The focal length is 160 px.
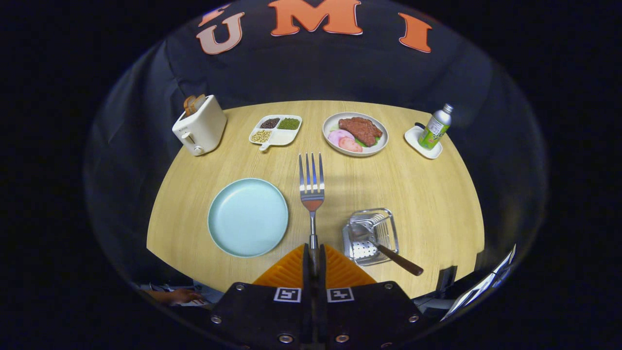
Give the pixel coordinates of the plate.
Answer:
(248, 216)

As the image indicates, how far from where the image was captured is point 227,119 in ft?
1.949

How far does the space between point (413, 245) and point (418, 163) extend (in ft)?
0.915

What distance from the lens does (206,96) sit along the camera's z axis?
644mm

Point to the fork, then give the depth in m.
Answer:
(312, 201), 0.159 m

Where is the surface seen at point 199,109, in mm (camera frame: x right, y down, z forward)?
(-373, -268, 362)

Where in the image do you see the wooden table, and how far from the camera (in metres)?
(417, 194), 0.357 metres

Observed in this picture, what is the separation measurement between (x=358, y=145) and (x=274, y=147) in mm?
254

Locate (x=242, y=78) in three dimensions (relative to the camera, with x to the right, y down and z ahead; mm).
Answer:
(-355, -579, 561)

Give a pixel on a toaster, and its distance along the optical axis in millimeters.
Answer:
(200, 126), 368 millimeters

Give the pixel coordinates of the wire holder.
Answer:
(375, 235)

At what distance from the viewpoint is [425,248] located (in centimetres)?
27.8

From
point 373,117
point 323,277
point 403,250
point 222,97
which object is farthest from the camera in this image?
point 222,97

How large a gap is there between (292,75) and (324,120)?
12.60 inches

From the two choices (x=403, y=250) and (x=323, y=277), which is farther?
(x=403, y=250)

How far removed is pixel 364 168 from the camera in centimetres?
41.0

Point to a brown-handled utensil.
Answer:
(398, 260)

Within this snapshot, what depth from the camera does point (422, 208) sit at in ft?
1.099

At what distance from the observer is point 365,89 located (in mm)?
583

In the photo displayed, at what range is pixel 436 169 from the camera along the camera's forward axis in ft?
1.296

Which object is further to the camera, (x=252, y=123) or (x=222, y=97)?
(x=222, y=97)

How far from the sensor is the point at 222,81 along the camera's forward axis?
1.866 ft

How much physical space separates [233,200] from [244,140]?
260mm
